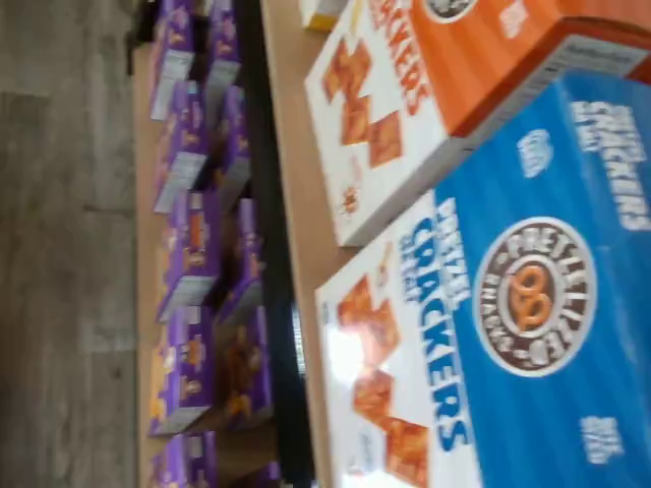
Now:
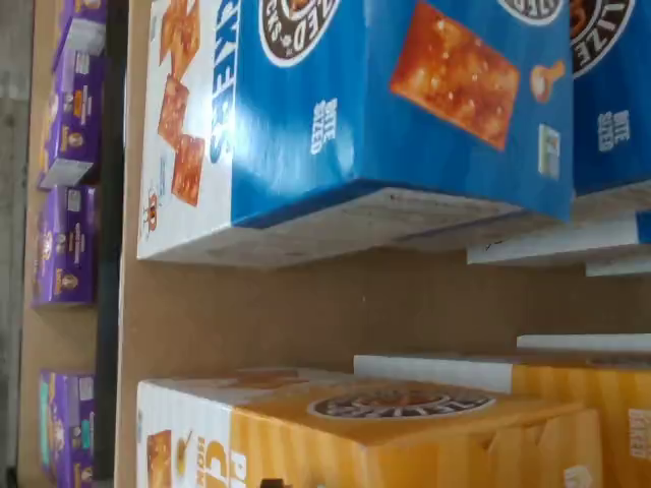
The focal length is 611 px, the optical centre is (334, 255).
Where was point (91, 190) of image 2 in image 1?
[209, 433]
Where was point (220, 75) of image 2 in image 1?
[437, 371]
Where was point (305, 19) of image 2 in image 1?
[542, 339]
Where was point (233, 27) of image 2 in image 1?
[445, 333]
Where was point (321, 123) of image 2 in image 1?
[597, 436]
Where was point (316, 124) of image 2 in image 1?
[589, 436]
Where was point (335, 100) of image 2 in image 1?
[611, 419]
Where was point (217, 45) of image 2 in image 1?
[426, 344]
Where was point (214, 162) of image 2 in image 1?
[446, 449]
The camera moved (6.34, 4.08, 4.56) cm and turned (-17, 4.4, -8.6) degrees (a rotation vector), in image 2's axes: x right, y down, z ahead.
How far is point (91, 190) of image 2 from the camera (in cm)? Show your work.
Same point in image 1: (209, 433)
Lens distortion: small
With the camera's turn undone = (209, 433) rotated by (17, -4.4, 8.6) degrees = (153, 225)
Disparity in x = 153 − 91 = 62 px
Pixels from centre = 153 − 334 = -181 px
Depth = (focal length × move right − pixels from centre × move ahead) ÷ disparity = (611 × 6.34 − (-181) × 4.56) ÷ 62 = (3873.74 − (-825.36)) ÷ 62 = 4699.1 ÷ 62 = 75.8 cm
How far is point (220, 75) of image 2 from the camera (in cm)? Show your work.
Same point in image 1: (437, 371)
Lens distortion: small
With the camera's turn undone = (437, 371) rotated by (17, -4.4, 8.6) degrees = (383, 199)
Disparity in x = 383 − 220 = 163 px
Pixels from centre = 383 − 334 = 49 px
Depth = (focal length × move right − pixels from centre × move ahead) ÷ disparity = (611 × 6.34 − 49 × 4.56) ÷ 163 = (3873.74 − 223.44) ÷ 163 = 3650.3 ÷ 163 = 22.4 cm
